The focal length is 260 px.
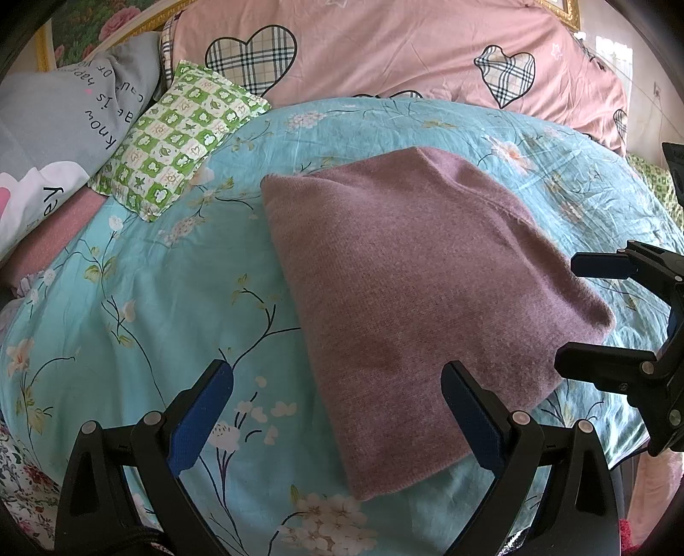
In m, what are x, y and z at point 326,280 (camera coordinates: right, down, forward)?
(-0.008, -0.003, 0.190)

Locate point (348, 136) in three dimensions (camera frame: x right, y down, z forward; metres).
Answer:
(0.018, -0.263, 0.413)

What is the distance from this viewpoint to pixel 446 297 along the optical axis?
6.29 inches

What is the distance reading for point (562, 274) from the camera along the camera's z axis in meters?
0.15

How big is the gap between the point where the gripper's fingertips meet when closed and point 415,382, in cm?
5.1

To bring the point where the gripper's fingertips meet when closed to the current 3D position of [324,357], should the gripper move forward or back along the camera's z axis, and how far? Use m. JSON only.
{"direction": "forward", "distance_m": 0.035}

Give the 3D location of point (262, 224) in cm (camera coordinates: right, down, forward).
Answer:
(-9.2, -7.3, 30.6)

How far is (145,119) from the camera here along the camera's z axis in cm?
36.1

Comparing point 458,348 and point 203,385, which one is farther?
point 458,348

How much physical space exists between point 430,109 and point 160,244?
576mm

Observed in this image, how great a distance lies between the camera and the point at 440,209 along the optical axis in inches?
8.10

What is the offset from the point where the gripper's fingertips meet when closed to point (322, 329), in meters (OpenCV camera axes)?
(-0.011, -0.004, 0.045)

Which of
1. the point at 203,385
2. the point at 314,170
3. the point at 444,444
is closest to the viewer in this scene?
the point at 203,385

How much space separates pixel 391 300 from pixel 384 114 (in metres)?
0.46

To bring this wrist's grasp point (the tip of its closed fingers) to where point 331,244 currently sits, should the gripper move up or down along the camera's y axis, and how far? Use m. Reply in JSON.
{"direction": "up", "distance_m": 0.065}

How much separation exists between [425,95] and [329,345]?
2.052 ft

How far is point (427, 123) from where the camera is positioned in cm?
42.5

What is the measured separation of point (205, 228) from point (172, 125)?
1.034 ft

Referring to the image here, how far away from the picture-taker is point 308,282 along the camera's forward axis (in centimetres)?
20.1

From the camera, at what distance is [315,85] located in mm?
495

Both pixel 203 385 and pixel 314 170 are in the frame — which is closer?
pixel 203 385

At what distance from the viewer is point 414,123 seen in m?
0.43

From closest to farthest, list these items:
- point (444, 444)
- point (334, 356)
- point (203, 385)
point (203, 385) → point (444, 444) → point (334, 356)

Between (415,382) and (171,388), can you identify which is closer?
(415,382)

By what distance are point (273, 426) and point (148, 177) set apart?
479 millimetres

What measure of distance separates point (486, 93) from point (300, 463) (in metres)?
0.80

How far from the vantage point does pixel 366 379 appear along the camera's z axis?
0.15 metres
